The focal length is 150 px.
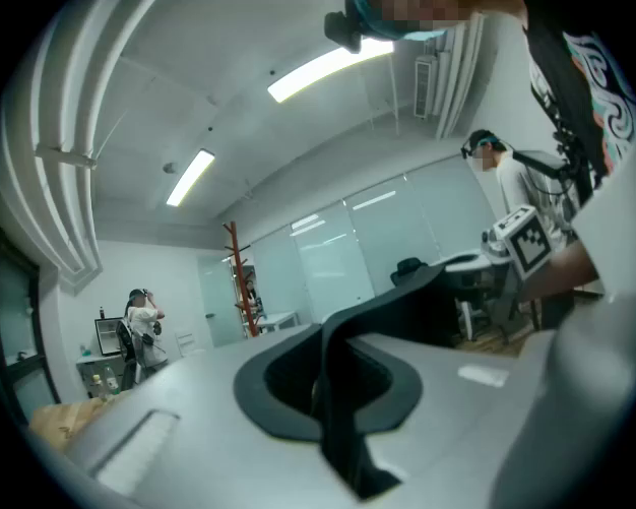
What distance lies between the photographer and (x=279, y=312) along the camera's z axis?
10.050 ft

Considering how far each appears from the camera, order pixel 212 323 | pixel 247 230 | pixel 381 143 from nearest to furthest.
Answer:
pixel 381 143 → pixel 212 323 → pixel 247 230

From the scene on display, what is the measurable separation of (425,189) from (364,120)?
60.82 inches

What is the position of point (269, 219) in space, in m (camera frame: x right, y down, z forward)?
(-1.062, -0.762, 3.256)

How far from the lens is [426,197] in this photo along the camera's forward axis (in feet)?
6.753

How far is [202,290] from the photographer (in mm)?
2851

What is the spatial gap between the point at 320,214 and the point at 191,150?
8.125 ft

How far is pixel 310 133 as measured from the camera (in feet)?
7.154

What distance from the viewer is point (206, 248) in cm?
317.4

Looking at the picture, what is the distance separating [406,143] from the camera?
2.142m

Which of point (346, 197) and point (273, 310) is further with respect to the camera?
point (273, 310)

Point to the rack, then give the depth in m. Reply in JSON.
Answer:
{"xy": [242, 284], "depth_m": 0.925}

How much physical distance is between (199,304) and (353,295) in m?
3.124

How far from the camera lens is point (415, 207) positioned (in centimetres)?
213.6

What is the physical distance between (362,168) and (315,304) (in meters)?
2.609

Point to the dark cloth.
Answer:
(342, 397)

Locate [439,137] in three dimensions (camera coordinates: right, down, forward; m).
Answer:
(2.075, -2.003, 1.823)

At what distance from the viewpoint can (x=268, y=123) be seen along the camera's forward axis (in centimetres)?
181.5

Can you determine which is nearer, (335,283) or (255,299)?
(335,283)
